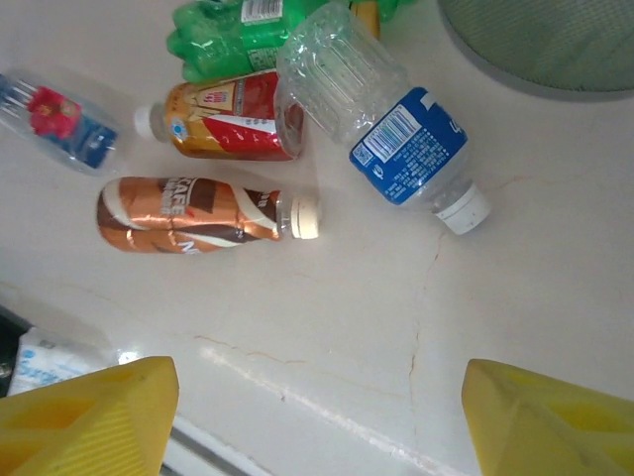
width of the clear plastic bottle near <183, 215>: 0.052 m
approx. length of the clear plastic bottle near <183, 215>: 0.163 m
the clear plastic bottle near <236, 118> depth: 0.267 m
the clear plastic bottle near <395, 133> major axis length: 0.160 m
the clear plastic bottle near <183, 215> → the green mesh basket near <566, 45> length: 0.254 m
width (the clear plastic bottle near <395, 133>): 0.059 m
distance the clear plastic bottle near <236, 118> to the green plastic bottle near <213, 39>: 0.071 m
